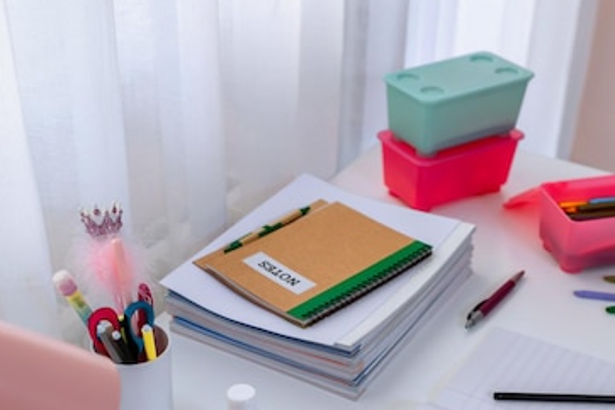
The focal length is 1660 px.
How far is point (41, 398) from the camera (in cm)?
121.9
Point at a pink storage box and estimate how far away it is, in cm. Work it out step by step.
Location: (447, 169)
Edges: (384, 177), (512, 159)
Span in pixels = √((512 − 384)² + (177 − 159)²) = 129 px
Actual span ≈ 15.0 cm
Depth = focal length × actual span / span in pixels = 1660 × 15.0 / 129 = 193.0 cm
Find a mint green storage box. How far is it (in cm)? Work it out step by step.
Location: (456, 101)
Edges: (389, 116), (532, 75)
Span in pixels = √((532 − 389)² + (116 − 75)²) = 149 px
Actual span ≈ 17.1 cm
Depth = focal length × actual span / span in pixels = 1660 × 17.1 / 149 = 190.5 cm
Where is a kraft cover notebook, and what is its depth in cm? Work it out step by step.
Location: (315, 261)
Edges: (196, 264), (430, 245)
Span in pixels = √((430 − 196)² + (264 − 245)²) = 235 px
Actual span ≈ 24.8 cm
Depth = focal length × actual span / span in pixels = 1660 × 24.8 / 235 = 175.2 cm
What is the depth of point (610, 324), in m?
1.76
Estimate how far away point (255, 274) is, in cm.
173.0
